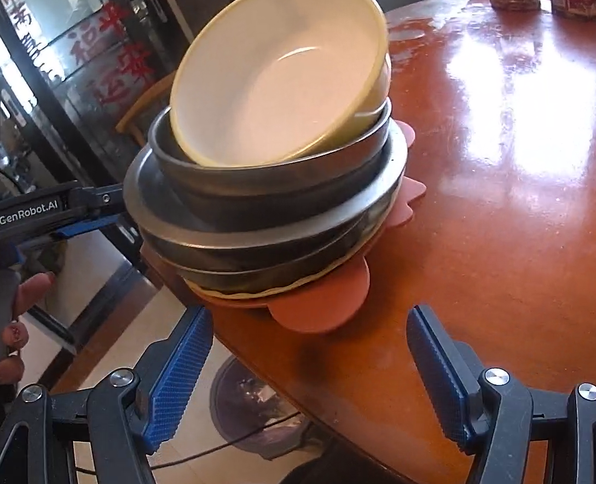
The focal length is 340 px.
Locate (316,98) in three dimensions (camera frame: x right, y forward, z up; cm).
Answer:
(0.8, 14.5, 6.6)

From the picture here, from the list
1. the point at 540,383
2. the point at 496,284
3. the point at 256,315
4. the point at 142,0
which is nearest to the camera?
the point at 540,383

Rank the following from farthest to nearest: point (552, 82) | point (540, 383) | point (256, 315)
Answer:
point (552, 82)
point (256, 315)
point (540, 383)

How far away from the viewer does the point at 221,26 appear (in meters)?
0.156

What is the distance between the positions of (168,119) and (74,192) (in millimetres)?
64

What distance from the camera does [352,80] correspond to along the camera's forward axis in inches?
5.43

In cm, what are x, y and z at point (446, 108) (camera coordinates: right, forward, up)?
(12.6, 25.2, 11.3)

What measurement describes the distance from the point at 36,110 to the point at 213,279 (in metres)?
1.579

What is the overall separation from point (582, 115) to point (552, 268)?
16.1 centimetres

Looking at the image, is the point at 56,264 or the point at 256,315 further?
the point at 56,264

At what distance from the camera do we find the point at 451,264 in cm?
16.0

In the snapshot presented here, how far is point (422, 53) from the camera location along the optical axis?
1.147 feet

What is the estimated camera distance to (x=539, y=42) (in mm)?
282

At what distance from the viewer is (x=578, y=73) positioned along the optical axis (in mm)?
218

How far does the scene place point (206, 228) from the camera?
131 mm

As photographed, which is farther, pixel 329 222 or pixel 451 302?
pixel 451 302

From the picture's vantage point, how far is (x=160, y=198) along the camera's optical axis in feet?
0.480

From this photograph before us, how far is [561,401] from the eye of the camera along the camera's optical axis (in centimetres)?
6.2

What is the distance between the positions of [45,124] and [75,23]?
0.481m

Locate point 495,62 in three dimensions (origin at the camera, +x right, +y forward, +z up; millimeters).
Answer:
(211, 278, 189)

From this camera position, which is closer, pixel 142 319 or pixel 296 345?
pixel 296 345

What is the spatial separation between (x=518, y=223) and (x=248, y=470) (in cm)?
94.6

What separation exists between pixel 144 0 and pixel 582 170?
1.791 meters
